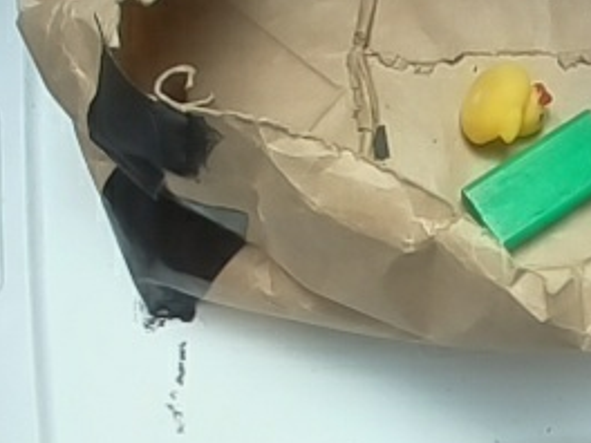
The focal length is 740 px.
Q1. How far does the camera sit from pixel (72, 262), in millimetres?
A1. 332

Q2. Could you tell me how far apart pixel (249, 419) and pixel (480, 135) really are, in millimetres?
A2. 150

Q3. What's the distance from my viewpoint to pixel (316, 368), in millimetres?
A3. 304

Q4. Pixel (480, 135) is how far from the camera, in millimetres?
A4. 300

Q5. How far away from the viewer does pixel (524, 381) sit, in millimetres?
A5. 287

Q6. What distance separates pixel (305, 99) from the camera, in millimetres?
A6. 323

